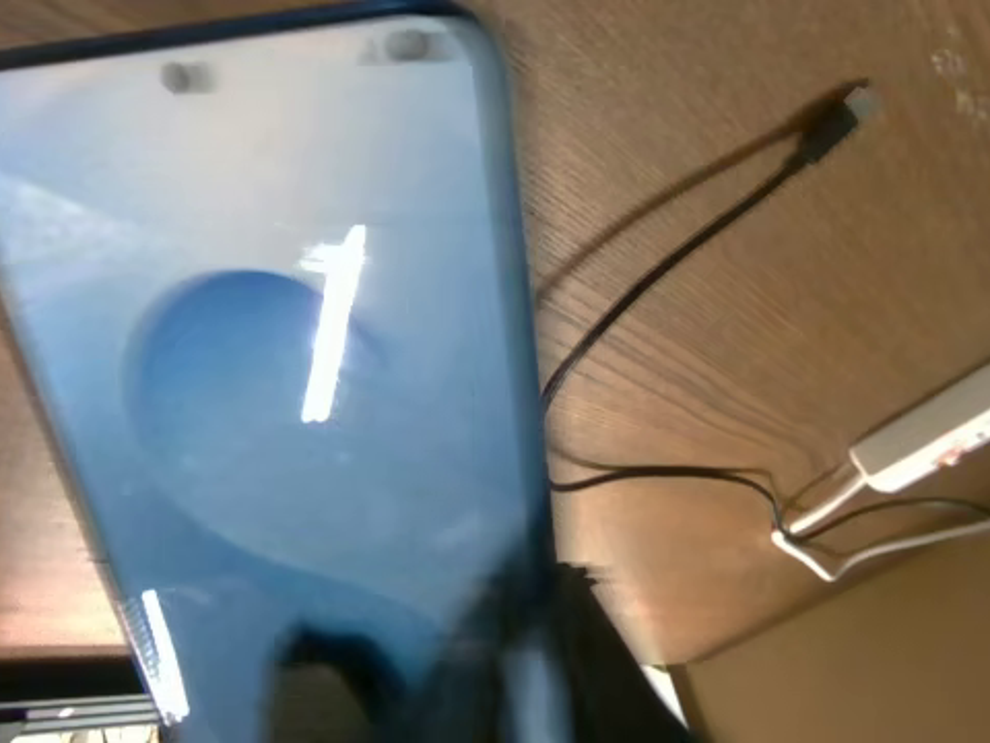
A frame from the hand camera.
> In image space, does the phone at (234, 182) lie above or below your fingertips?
Above.
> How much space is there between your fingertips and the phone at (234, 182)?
Roughly 12.4 cm.
